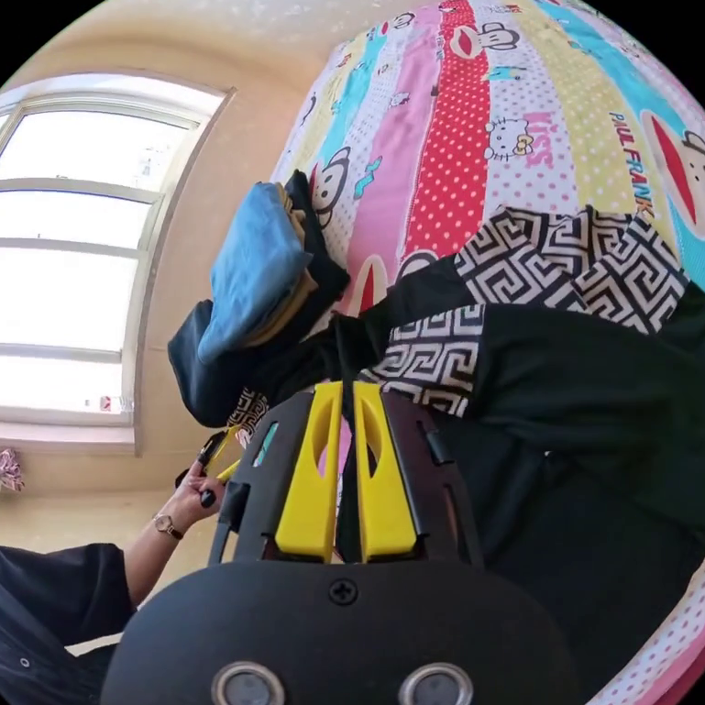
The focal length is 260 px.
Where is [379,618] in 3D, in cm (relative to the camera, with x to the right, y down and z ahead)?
(0.6, 5.1, 3.2)

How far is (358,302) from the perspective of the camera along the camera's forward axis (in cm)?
37.4

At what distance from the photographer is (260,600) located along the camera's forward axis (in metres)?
0.034

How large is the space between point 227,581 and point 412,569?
0.134 feet

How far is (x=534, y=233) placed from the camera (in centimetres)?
18.1

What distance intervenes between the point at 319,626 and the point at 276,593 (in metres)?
0.011

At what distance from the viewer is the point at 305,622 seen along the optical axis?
0.031m

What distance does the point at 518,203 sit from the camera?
19.6cm

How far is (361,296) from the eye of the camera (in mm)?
371

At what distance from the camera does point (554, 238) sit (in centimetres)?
16.8

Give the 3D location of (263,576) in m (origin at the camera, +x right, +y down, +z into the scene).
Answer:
(-0.019, 0.047, 0.039)

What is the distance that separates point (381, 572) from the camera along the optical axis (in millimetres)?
41

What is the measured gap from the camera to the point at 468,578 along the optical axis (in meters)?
0.039

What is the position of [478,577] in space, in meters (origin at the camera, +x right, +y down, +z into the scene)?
(0.029, 0.048, 0.039)

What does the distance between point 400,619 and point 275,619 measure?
25 millimetres
